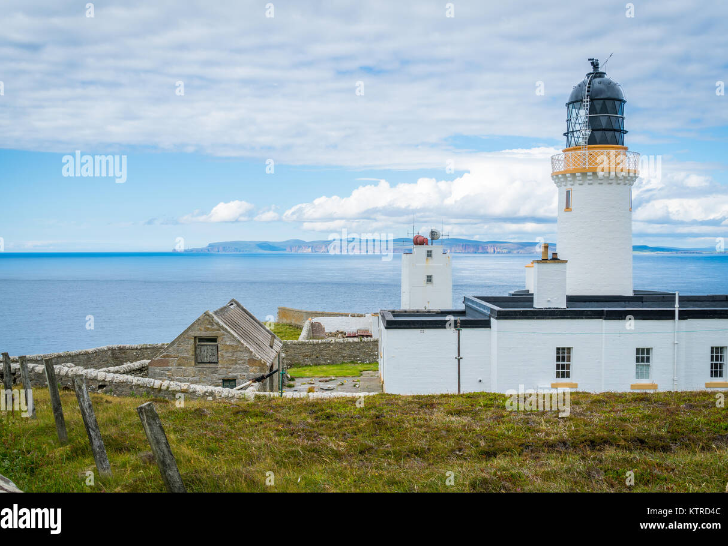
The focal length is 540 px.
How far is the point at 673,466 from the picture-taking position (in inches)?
323

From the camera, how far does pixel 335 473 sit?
8.15 metres

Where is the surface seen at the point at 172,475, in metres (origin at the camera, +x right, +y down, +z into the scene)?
(-2.20, 2.32, 6.22)

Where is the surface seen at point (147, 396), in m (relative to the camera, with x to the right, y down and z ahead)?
(-6.51, 3.74, 16.33)

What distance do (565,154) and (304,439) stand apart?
82.0ft

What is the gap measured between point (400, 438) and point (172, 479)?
18.0 feet

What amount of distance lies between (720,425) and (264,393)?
11812 mm

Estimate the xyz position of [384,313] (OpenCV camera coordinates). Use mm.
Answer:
(939, 1876, 25084)

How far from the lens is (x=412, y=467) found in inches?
340

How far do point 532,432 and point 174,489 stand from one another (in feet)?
24.3

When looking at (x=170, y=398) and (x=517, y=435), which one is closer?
(x=517, y=435)

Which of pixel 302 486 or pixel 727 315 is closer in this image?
pixel 302 486

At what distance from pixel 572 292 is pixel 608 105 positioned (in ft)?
36.2

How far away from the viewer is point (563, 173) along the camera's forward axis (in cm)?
3016

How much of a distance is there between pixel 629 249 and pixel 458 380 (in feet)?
48.8

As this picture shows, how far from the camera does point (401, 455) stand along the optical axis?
9566 mm

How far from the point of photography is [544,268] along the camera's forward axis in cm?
2350

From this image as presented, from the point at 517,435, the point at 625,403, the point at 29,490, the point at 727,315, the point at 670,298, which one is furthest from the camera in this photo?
the point at 670,298

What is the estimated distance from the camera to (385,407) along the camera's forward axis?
14081 millimetres

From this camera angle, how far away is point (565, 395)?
16.0 m

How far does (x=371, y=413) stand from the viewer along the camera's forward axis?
13.3 metres
